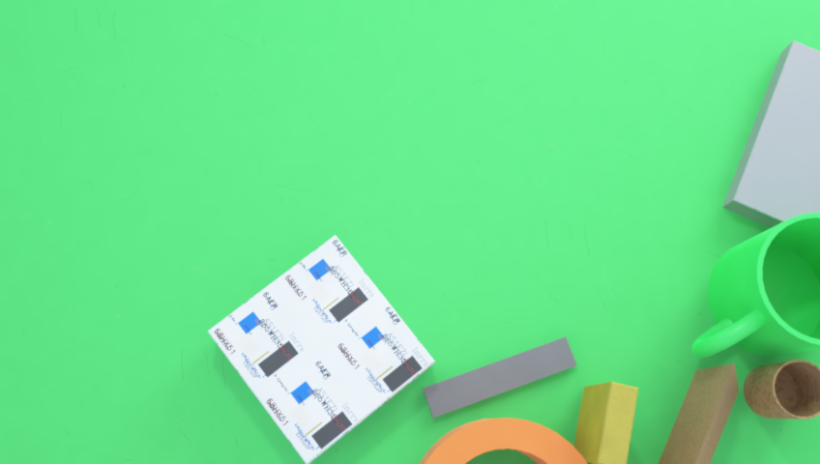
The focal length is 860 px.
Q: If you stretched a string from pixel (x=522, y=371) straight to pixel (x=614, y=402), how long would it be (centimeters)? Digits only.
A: 7.7
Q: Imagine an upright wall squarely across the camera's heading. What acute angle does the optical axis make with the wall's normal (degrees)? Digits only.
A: 77
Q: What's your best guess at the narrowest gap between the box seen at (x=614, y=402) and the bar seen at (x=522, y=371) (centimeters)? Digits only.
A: 1.4
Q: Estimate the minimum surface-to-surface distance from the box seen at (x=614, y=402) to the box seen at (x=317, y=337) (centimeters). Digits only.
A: 9.7
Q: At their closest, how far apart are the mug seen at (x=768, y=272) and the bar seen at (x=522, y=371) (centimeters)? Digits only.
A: 7.0
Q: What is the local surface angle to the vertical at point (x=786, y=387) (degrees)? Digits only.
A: 90
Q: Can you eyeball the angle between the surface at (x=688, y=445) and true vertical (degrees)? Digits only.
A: 0
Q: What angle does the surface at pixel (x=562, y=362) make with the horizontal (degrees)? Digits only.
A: 0
